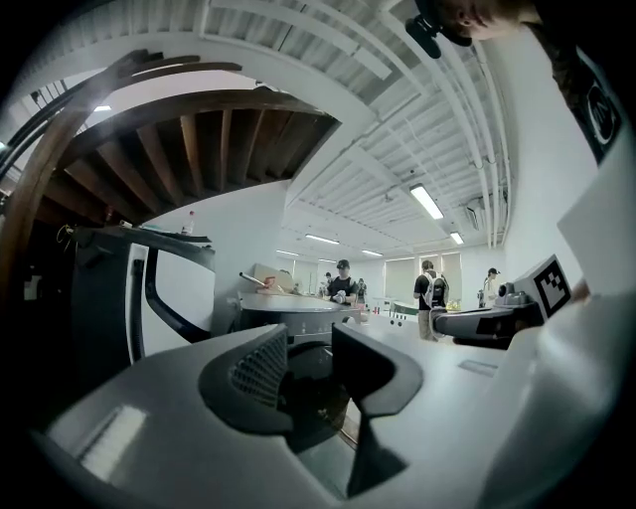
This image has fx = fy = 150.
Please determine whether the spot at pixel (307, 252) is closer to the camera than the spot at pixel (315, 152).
no
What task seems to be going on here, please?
Unclear; perhaps robot testing or setup
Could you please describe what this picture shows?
A wide fisheye view from behind a dark gripper shows a bright white room with several people, a table, robotic-looking equipment and the brown wooden underside of a structure at the upper left.
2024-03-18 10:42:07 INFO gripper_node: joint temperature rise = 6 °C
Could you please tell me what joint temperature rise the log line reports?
6 °C
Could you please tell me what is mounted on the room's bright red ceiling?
The ceiling is actually white, with long light fixtures and pipes on it.
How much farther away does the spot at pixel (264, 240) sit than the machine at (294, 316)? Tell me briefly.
Just about 1.51 meters.
